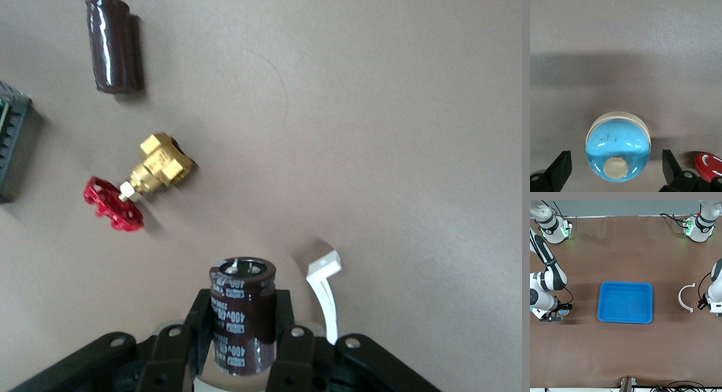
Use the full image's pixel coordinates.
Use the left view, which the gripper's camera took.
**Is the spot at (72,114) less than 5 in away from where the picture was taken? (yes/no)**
no

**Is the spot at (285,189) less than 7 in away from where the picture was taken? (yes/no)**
no

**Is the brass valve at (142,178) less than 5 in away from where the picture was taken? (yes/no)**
no

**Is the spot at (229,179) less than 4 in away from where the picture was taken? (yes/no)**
no

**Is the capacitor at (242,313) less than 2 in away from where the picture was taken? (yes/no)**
no

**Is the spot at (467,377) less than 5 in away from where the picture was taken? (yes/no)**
no

